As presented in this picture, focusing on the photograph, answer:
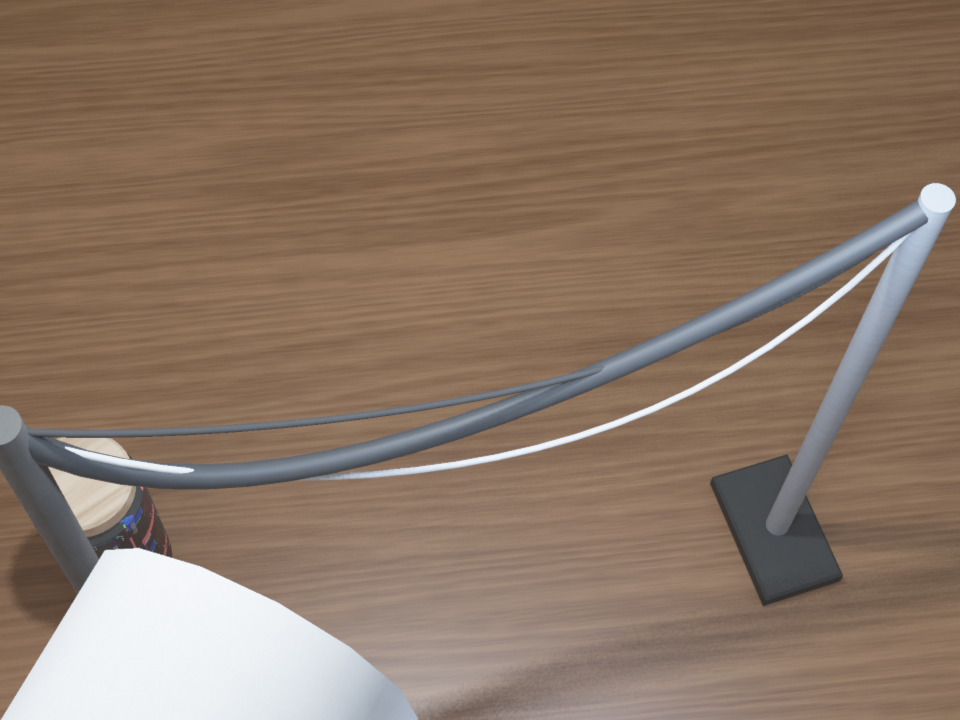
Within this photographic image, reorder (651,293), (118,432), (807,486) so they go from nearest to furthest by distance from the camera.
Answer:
(118,432), (807,486), (651,293)

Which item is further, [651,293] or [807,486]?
[651,293]

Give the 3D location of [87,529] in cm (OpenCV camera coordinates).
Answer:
(-22.7, 9.8, 92.3)

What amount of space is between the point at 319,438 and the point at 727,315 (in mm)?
430

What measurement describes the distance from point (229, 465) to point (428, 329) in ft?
1.427

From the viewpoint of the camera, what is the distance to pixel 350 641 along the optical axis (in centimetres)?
103.7

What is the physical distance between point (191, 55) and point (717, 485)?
1.755 feet

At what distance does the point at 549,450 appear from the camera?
43.40 inches

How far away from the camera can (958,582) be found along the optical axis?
1.063 m

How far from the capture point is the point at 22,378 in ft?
3.677

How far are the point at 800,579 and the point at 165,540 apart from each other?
414 mm

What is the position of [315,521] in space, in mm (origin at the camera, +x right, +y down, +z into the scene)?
(-111, 109, 1075)

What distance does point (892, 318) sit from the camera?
31.44 inches

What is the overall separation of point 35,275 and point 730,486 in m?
0.520

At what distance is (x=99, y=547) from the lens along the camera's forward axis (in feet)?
3.092

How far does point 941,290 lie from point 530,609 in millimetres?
391

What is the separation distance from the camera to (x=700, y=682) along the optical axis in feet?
3.374

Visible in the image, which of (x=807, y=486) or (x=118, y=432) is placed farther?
(x=807, y=486)

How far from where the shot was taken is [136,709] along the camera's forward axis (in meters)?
0.394

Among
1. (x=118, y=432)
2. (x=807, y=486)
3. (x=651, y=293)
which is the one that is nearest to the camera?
(x=118, y=432)

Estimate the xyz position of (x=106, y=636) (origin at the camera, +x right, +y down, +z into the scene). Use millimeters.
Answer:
(-96, 71, 410)

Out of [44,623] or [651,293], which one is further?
[651,293]

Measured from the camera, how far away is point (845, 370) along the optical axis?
855mm
